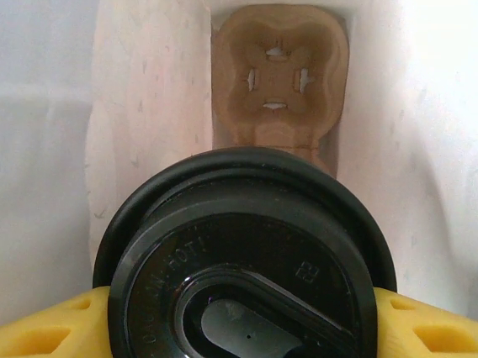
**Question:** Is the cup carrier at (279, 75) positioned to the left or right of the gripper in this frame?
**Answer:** I'm going with right.

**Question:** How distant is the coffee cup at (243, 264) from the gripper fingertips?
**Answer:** That's about 2.1 centimetres.

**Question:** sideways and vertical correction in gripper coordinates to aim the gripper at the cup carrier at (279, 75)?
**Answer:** Move the gripper 3.7 centimetres to the right and 3.1 centimetres up.

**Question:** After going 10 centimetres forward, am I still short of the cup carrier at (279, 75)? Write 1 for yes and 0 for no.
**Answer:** 1

